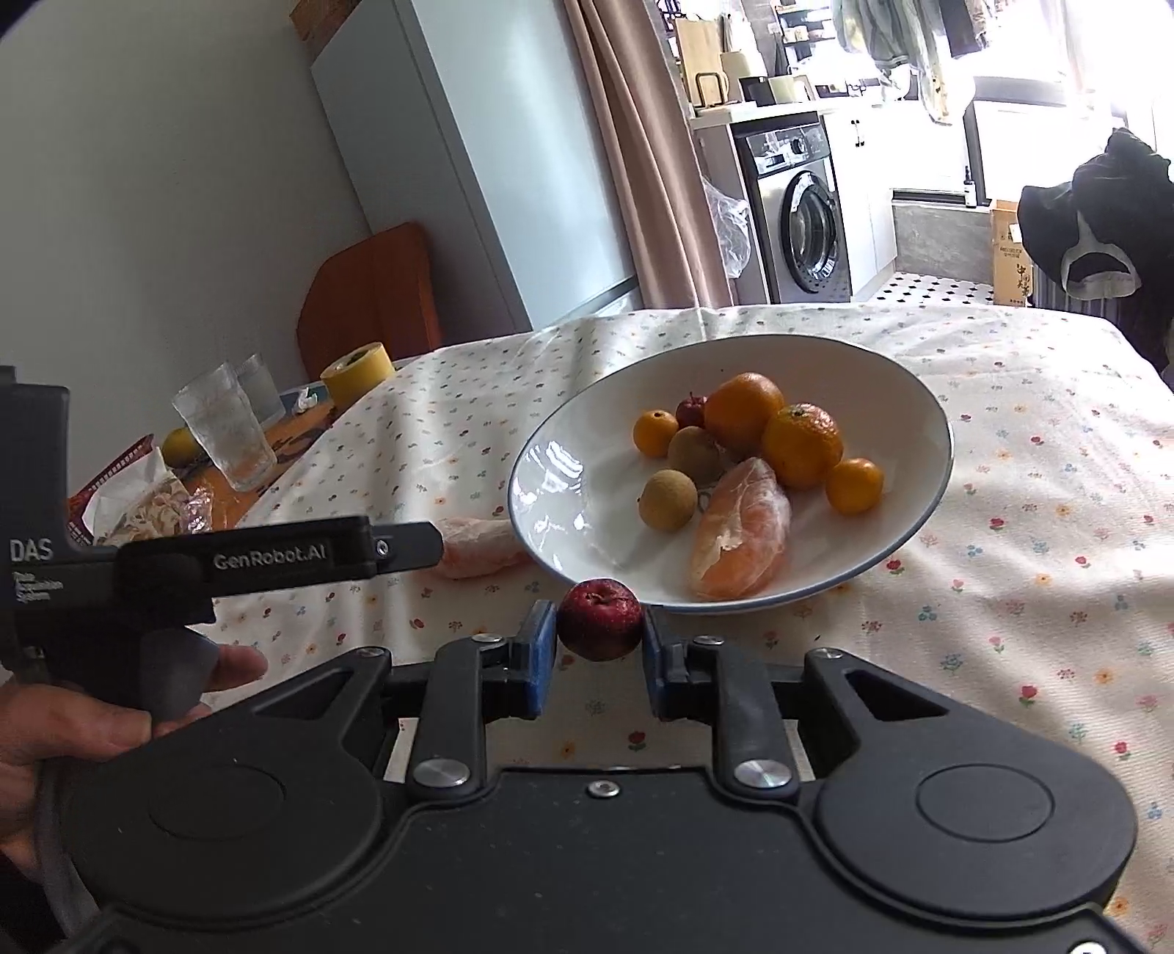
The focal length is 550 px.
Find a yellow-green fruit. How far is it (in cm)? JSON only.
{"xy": [666, 505], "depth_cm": 24.1}
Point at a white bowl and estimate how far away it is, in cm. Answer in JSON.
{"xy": [577, 481], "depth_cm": 28.0}
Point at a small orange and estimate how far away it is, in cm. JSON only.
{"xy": [853, 488], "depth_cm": 21.3}
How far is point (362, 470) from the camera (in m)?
0.410
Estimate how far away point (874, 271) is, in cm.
208.0
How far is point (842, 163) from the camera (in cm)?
171.1
